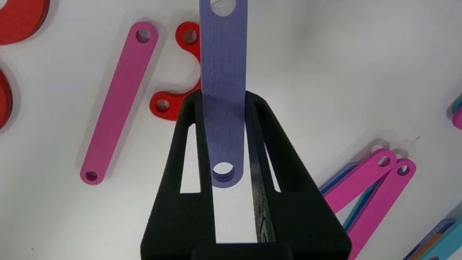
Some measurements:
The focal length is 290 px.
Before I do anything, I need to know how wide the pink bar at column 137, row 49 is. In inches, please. 0.7 in, roughly.
